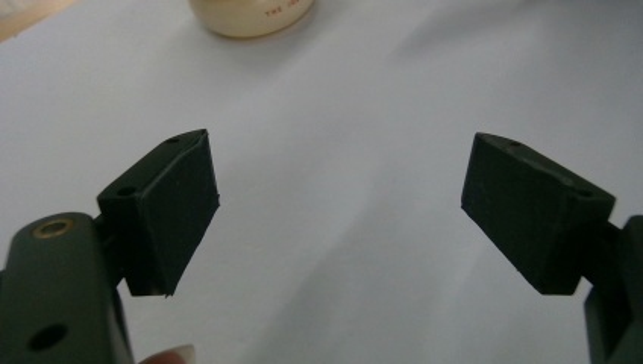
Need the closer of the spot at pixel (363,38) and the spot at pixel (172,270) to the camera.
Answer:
The spot at pixel (172,270)
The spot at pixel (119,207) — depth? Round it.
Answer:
Roughly 3 inches
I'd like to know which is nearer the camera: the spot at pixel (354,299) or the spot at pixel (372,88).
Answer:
The spot at pixel (354,299)
